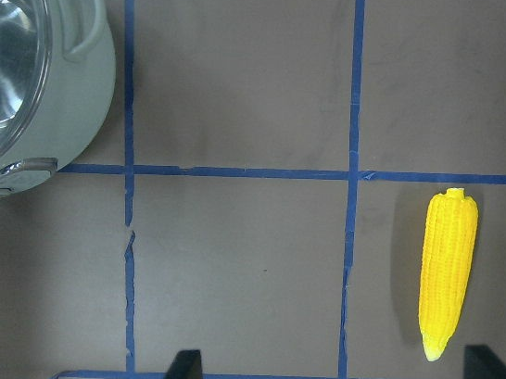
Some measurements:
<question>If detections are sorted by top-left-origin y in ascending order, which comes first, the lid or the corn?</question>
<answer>the lid</answer>
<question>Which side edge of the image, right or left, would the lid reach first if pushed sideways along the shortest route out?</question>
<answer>left</answer>
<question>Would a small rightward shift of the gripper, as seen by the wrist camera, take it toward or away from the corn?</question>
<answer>toward</answer>
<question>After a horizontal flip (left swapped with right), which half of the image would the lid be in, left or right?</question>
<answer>right</answer>
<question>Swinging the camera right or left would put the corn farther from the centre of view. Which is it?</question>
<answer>left</answer>
